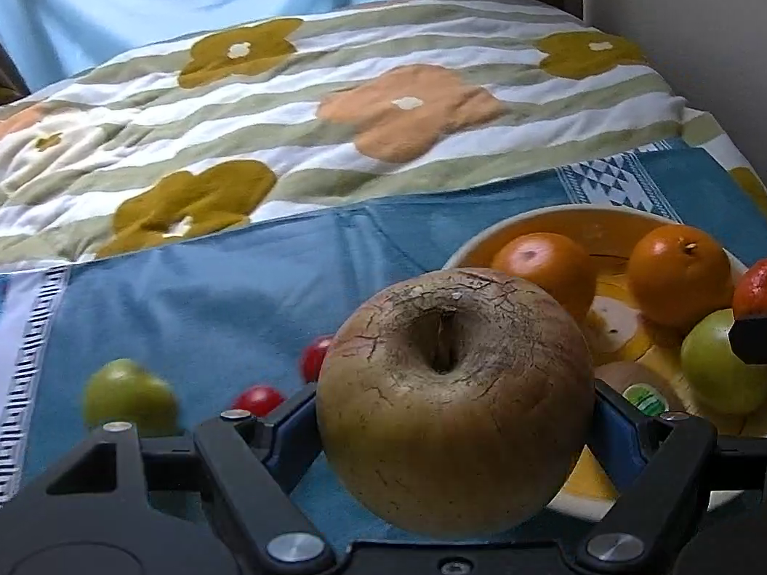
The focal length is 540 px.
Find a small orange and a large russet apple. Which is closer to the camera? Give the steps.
Small orange: at (552, 261), depth: about 27.8 cm
Large russet apple: at (455, 392), depth: about 11.0 cm
Depths: 11.0 < 27.8
Closer: large russet apple
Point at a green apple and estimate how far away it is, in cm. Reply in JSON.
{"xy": [729, 386], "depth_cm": 23.2}
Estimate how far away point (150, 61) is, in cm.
102.9
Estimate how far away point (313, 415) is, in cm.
12.2
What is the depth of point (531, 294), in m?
0.129
